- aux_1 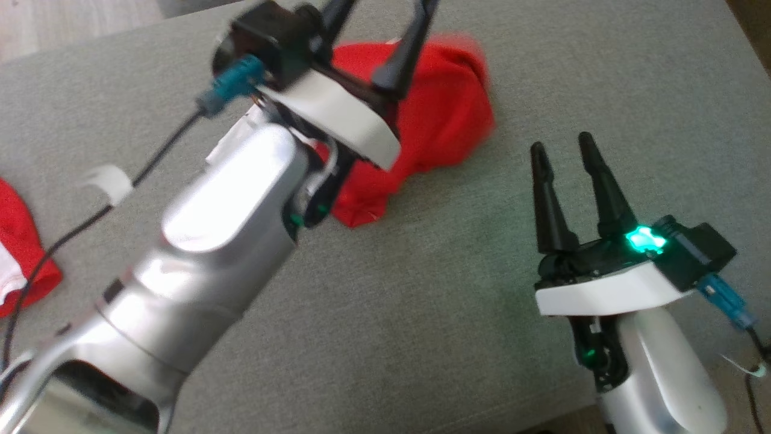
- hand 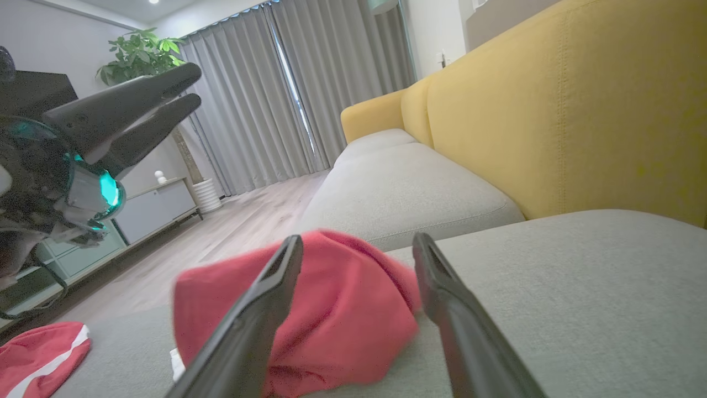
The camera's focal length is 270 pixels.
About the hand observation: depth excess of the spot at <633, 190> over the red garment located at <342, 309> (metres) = 0.258
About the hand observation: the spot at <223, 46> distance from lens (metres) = 3.261
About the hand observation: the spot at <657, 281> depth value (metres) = 0.234
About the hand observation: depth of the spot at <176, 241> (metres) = 2.397
